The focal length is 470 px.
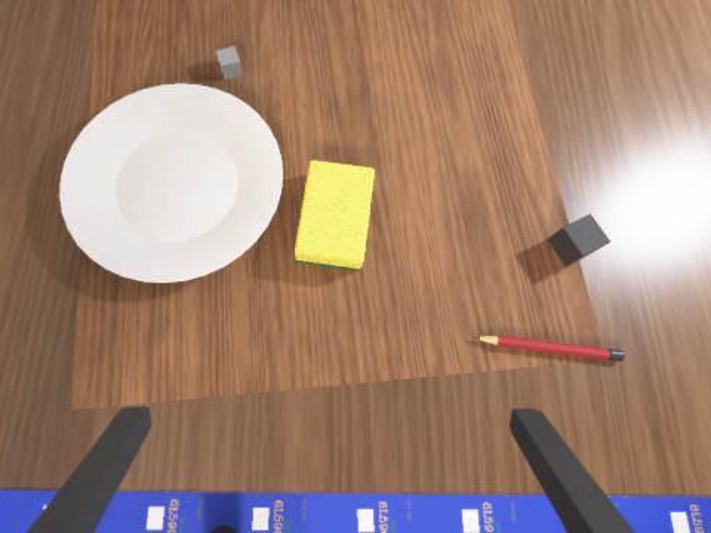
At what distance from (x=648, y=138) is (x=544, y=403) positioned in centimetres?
27.7

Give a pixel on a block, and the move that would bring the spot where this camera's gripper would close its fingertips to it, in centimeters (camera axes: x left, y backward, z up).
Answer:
[578, 240], offset (-18.8, -28.8, 5.7)

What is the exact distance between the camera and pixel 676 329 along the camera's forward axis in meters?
0.414

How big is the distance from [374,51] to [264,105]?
127mm

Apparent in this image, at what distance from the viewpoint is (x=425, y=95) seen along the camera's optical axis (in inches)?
18.32

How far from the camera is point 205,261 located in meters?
0.379

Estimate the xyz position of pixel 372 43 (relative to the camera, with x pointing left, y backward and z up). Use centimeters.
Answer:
(-1.6, -47.9, 22.7)

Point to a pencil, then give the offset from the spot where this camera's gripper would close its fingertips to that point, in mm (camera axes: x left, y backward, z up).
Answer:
(554, 347), offset (-166, -280, -29)

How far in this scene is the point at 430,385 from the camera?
1.251ft

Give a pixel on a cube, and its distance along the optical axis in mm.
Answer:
(228, 62), 436 mm

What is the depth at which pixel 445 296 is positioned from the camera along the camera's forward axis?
0.405 meters

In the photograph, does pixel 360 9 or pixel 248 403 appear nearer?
pixel 248 403

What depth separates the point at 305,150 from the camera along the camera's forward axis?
436mm

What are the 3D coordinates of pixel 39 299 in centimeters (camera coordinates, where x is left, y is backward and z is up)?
(26.7, -37.3, -2.8)

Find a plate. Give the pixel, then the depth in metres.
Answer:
[171, 182], 0.410 metres

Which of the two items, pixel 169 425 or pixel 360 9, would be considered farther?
pixel 360 9

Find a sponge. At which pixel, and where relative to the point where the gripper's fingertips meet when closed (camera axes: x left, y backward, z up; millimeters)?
[335,215], offset (11, -279, 79)

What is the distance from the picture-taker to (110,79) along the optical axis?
0.442 m

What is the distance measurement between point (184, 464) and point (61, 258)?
205mm

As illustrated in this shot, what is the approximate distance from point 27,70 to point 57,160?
0.111 m

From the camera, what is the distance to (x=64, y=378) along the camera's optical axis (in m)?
0.356
